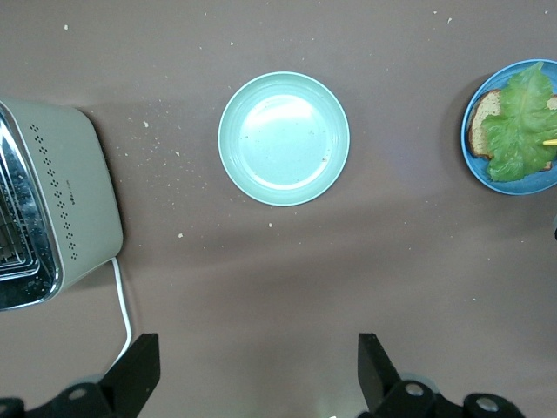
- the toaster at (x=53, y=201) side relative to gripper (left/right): Left.
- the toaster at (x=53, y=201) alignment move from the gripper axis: Left 26 centimeters; up 6 centimeters.
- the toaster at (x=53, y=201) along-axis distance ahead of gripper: 23 centimeters.
